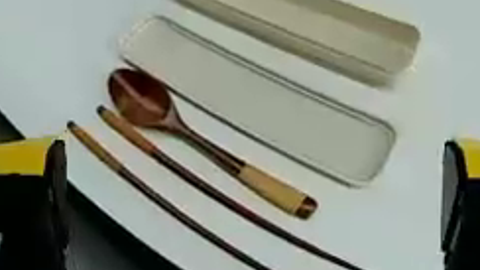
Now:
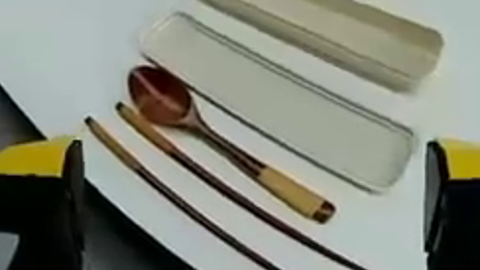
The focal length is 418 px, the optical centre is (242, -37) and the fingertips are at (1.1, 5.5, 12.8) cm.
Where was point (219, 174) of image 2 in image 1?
[199, 173]
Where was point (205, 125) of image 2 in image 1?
[185, 125]
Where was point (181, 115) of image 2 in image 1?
[162, 116]
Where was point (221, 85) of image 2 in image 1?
[200, 86]
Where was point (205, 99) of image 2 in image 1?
[184, 100]
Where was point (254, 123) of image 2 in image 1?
[234, 122]
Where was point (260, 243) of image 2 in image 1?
[243, 240]
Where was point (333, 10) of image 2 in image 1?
[311, 10]
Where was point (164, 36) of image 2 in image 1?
[143, 38]
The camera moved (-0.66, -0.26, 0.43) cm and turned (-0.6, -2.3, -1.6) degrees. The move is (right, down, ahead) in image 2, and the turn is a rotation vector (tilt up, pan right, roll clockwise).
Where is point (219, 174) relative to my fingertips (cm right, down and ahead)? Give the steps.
In image 1: (199, 173)
Lens distortion: too large to triangulate
Estimated depth ≈ 26.5 cm
Right of the camera ≈ -1.6 cm
Down from the camera ≈ 14.7 cm
From the fingertips = (right, down, depth) − fingertips = (-1.6, 14.7, 26.5) − (1.1, 5.5, 12.8) = (-2.7, 9.2, 13.7) cm
Between the fingers? no
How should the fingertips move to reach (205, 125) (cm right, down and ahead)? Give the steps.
In image 1: (185, 125)
Lens distortion: too large to triangulate
Estimated depth ≈ 29.1 cm
Right of the camera ≈ -2.7 cm
Down from the camera ≈ 11.9 cm
From the fingertips = (right, down, depth) − fingertips = (-2.7, 11.9, 29.1) − (1.1, 5.5, 12.8) = (-3.8, 6.4, 16.3) cm
Between the fingers? no
